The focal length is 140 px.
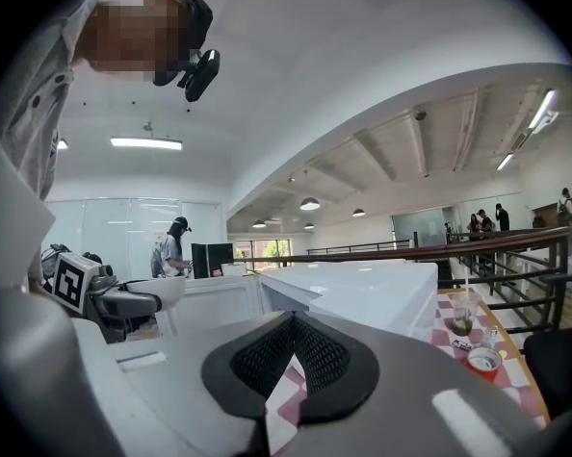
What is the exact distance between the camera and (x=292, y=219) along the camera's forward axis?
5.723m

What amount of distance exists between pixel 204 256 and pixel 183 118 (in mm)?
2615

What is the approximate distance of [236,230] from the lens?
15.786 ft

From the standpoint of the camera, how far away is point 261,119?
223.8cm

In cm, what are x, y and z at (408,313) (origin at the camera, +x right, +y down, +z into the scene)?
(14.1, 9.7, 11.9)

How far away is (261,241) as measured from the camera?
17.333 feet

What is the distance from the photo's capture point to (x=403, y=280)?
18.5 centimetres

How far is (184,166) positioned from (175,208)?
0.989 m

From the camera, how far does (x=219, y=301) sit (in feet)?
1.356

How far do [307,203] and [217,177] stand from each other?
230.9 centimetres

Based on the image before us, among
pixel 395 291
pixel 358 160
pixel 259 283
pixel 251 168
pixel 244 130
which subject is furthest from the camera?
pixel 358 160

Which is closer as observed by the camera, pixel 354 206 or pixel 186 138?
pixel 186 138

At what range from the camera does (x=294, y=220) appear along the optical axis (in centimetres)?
576.5

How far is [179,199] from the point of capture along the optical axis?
2822 millimetres

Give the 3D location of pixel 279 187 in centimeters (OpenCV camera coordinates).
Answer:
(-21.0, -135.0, 466.2)

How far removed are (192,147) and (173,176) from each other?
0.769 metres

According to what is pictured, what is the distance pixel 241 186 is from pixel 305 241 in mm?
3888

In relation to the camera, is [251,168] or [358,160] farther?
[358,160]

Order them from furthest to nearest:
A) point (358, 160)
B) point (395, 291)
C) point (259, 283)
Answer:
point (358, 160) → point (259, 283) → point (395, 291)

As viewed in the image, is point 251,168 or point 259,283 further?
point 251,168

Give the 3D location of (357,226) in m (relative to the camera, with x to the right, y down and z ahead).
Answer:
(2.788, -0.091, 5.276)

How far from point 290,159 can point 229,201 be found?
7.359 ft

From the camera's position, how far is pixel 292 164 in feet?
5.704
